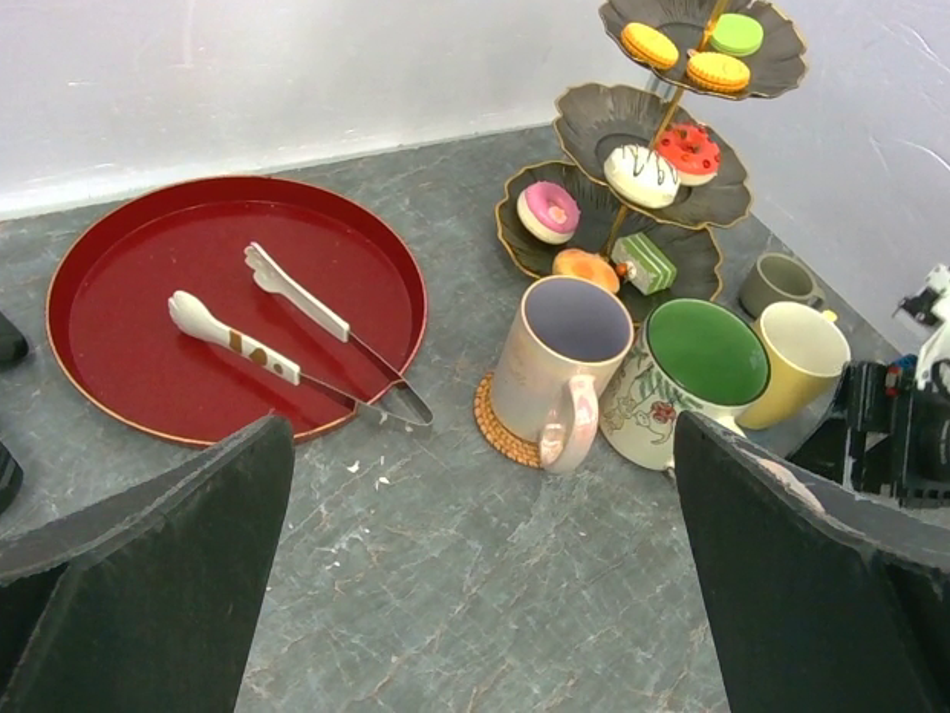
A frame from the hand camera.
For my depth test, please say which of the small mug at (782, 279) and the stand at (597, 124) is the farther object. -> the small mug
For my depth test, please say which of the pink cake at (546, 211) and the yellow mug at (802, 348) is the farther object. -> the pink cake
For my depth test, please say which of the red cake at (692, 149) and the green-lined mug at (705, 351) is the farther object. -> the red cake
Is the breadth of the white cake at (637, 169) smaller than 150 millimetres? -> yes
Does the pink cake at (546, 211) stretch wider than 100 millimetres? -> no
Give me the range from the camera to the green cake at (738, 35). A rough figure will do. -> approximately 543 millimetres
